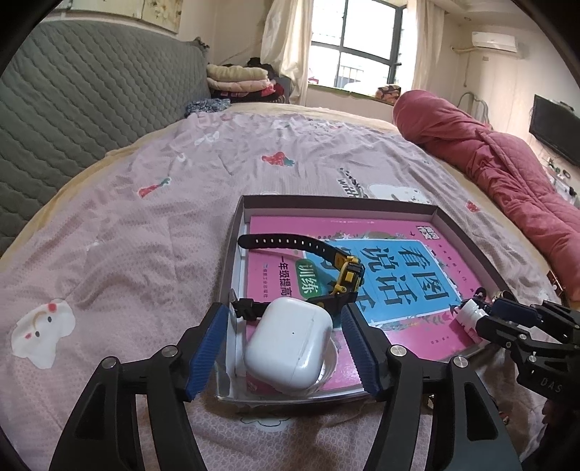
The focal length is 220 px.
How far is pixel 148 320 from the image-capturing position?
15.5 cm

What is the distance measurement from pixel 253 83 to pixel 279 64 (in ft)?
2.992

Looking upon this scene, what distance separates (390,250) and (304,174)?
0.234m

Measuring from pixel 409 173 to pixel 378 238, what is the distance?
350 millimetres

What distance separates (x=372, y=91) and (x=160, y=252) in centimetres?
334.3

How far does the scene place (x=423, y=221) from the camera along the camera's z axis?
30.5 centimetres

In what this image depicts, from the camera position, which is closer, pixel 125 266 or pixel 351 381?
pixel 351 381

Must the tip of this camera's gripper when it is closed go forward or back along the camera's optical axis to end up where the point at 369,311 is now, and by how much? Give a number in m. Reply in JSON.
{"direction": "forward", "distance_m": 0.047}

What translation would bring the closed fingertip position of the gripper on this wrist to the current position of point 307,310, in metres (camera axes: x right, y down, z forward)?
(0.013, 0.003, 0.003)

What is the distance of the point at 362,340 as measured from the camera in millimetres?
83

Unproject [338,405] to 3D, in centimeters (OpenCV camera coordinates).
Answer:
(3.3, 10.0, 11.4)

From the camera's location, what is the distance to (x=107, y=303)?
0.156 m

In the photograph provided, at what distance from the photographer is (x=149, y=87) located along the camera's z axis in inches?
24.72

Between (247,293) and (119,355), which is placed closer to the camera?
(119,355)

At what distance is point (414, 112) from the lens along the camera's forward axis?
754mm

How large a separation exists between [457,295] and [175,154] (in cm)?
57.0

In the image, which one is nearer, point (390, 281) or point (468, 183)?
point (390, 281)

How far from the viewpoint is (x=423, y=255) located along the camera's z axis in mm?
241

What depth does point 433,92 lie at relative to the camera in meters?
2.033

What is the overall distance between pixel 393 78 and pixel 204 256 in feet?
13.100

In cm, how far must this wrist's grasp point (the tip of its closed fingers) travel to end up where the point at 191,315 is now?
8.7

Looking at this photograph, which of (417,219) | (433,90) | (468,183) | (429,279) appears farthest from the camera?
(433,90)

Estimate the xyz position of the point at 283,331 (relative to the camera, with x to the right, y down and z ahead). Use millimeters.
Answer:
(-1, 47, 121)

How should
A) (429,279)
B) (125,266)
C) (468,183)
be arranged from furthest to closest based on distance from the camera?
(468,183) > (429,279) > (125,266)

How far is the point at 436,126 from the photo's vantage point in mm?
713

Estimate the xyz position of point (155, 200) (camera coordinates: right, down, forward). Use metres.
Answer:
(-0.187, -0.068, 0.276)

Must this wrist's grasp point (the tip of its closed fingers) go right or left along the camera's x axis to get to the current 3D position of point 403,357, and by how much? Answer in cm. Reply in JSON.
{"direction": "right", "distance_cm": 4.4}
